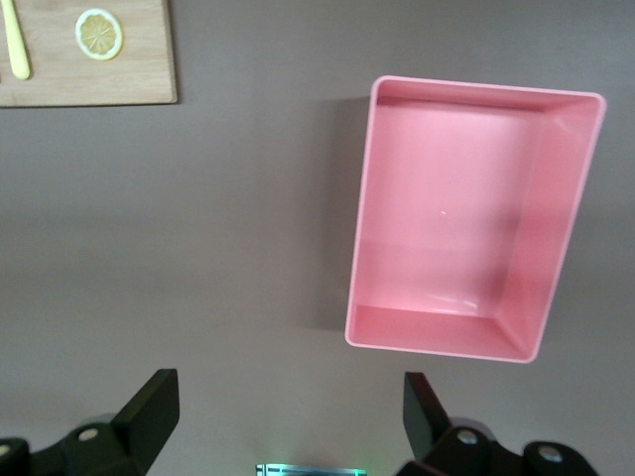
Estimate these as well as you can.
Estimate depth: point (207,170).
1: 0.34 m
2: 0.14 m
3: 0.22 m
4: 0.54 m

4

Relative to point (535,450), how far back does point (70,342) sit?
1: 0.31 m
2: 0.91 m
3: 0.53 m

3

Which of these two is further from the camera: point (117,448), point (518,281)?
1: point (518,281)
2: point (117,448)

1

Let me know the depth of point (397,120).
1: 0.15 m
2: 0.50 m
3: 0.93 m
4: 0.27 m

2

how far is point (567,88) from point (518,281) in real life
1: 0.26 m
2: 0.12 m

1

